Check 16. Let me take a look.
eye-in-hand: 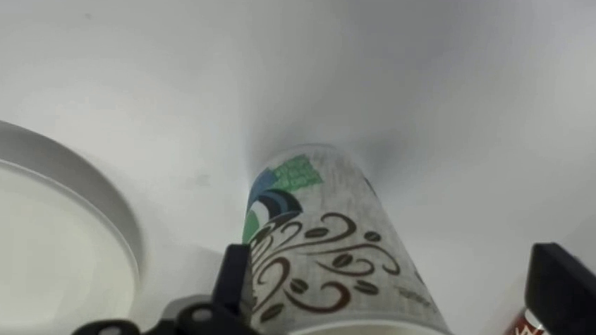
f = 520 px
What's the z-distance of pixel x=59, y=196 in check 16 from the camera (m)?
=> 0.241 m
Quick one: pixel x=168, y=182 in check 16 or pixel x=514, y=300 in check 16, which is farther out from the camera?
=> pixel x=514, y=300 in check 16
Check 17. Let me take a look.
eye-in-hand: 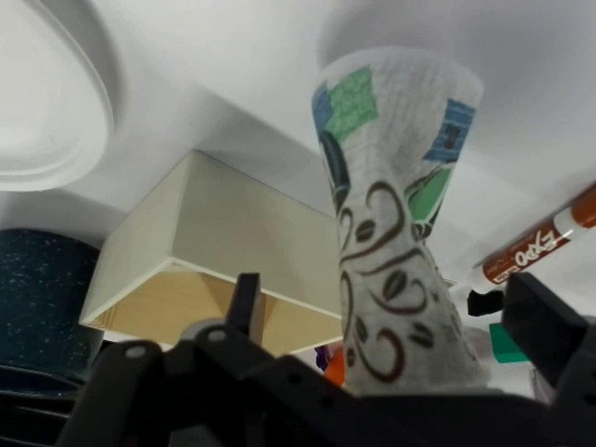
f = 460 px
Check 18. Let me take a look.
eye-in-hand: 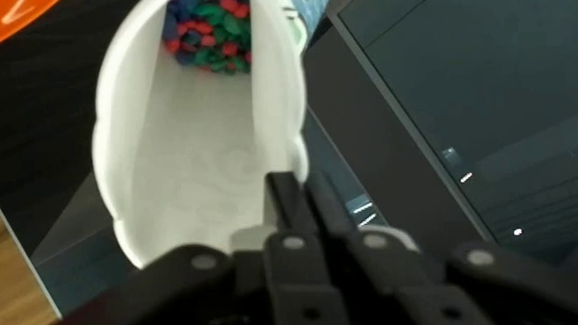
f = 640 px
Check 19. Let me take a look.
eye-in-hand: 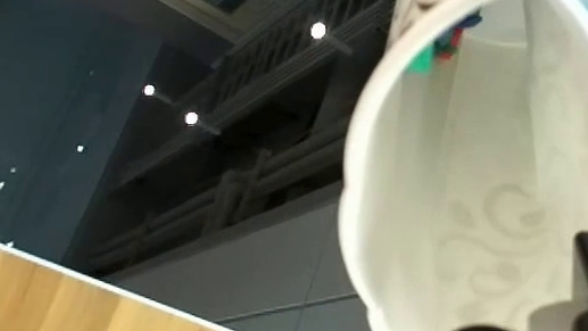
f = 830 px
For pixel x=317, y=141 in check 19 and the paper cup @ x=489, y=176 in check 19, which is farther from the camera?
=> pixel x=317, y=141 in check 19
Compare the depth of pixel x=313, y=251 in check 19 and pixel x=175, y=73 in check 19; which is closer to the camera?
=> pixel x=313, y=251 in check 19
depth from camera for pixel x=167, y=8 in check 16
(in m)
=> 0.206 m
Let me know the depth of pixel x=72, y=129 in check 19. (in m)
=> 5.400 m
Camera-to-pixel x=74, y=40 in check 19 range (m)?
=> 5.488 m
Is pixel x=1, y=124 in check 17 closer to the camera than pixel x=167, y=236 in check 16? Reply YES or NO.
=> YES
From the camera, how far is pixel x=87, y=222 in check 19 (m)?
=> 5.363 m
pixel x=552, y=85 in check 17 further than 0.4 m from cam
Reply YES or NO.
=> NO
